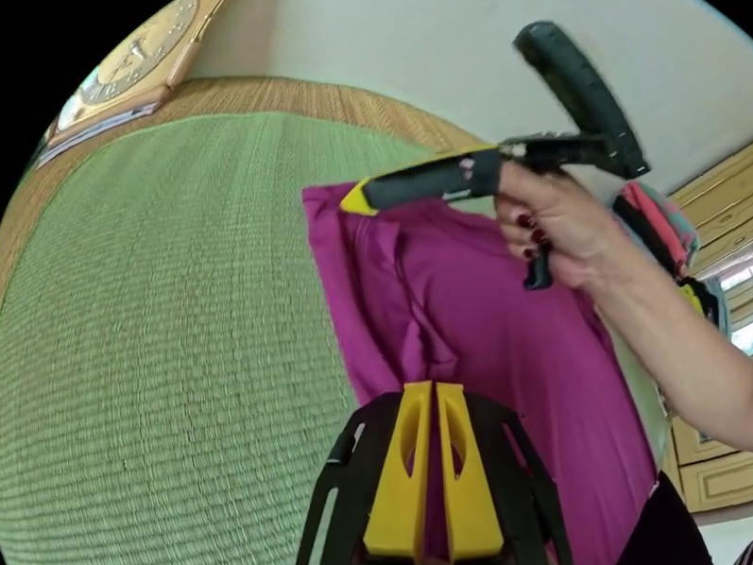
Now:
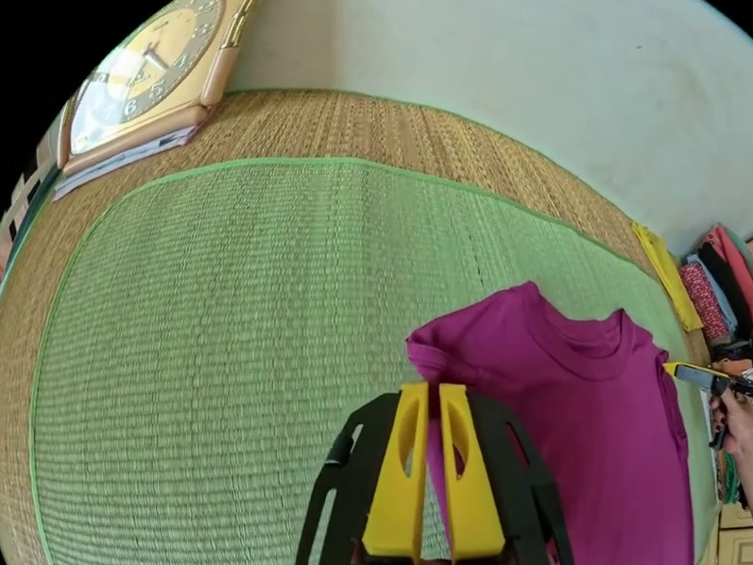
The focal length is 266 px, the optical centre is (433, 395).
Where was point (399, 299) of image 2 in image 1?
[299, 182]
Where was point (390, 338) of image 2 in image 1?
[290, 201]
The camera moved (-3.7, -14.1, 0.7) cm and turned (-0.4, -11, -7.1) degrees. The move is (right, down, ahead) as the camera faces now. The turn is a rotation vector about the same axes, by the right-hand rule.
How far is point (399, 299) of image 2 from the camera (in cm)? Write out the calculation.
Same point in image 1: (299, 182)
Lens distortion: too large to triangulate
Depth: about 19.3 cm
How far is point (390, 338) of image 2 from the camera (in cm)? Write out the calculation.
Same point in image 1: (290, 201)
Lens distortion: too large to triangulate
Depth: about 18.3 cm
